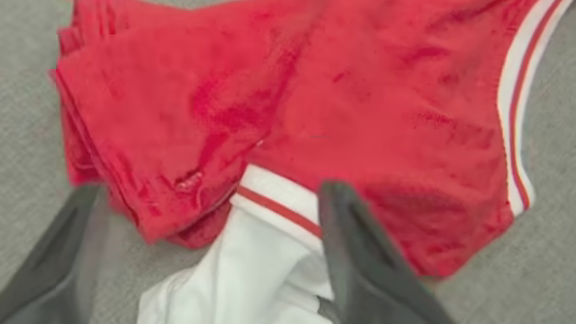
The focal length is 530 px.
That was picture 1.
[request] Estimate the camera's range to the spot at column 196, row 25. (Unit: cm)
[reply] 24.5
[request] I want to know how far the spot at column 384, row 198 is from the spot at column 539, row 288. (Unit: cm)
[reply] 9.2
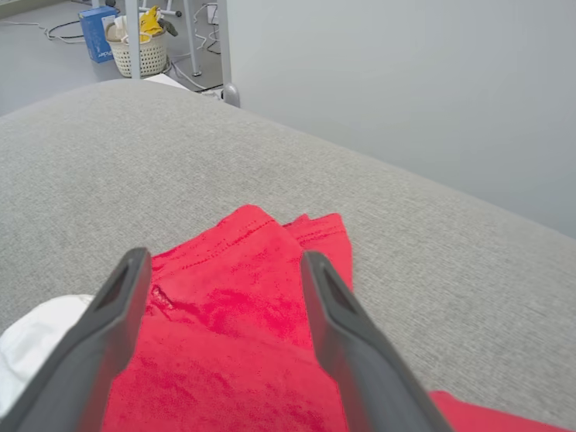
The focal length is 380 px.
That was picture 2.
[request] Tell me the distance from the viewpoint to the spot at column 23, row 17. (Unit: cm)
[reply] 245.5
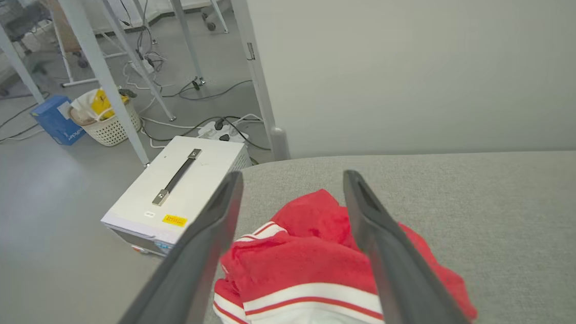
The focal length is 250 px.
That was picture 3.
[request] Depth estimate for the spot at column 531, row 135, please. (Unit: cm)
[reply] 52.5
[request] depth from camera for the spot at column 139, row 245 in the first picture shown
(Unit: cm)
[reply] 22.4
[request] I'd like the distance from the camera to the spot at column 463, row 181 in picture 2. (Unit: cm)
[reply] 56.6
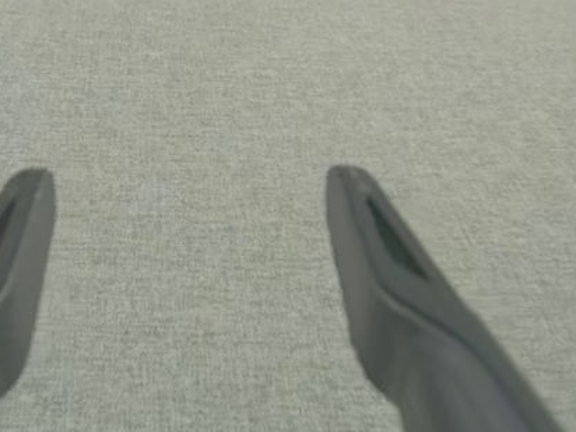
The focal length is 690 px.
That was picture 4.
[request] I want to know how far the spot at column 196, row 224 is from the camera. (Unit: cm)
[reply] 23.0
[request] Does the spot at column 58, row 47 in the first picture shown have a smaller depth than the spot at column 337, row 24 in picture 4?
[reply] yes
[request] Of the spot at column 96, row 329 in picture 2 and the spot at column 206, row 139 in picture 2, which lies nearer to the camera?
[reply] spot at column 96, row 329 in picture 2
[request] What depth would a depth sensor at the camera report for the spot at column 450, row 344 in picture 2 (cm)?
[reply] 22.0
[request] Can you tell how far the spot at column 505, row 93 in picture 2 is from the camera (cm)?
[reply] 48.0
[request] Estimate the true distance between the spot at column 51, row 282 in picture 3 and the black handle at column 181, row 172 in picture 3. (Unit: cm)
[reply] 57.0
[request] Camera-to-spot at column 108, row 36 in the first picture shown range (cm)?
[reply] 25.1
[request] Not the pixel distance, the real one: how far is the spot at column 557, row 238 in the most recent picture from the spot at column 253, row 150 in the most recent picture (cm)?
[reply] 10.9
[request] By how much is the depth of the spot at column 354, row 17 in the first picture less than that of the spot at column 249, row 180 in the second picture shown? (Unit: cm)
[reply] 10.1
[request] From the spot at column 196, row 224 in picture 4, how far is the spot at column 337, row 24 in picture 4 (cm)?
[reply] 17.1
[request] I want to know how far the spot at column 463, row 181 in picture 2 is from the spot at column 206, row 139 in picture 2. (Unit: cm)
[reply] 36.5
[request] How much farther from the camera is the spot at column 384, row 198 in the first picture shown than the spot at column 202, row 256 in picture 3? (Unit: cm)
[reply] 13.4
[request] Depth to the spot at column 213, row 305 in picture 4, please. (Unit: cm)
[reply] 20.9
